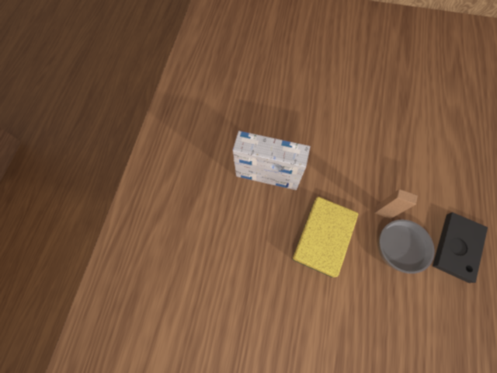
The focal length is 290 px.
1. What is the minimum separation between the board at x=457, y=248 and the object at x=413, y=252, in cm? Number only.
1.1
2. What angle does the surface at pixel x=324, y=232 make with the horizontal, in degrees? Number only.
0
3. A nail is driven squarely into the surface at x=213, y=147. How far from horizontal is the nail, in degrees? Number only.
90
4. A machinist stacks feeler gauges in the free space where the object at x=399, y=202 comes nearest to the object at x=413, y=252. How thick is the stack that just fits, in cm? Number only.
0.7
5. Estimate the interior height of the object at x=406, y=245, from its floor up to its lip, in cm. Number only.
1.6
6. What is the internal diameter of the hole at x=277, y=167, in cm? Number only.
2.2
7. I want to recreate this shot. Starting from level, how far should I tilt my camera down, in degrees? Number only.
70
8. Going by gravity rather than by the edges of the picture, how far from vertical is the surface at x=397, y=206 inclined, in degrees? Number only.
0
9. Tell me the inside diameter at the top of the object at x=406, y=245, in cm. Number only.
8.1
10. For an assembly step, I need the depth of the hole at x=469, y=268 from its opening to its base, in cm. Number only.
1.4
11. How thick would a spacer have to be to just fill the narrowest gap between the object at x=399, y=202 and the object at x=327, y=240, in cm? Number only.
3.8
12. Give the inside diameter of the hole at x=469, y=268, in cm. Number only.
1.1
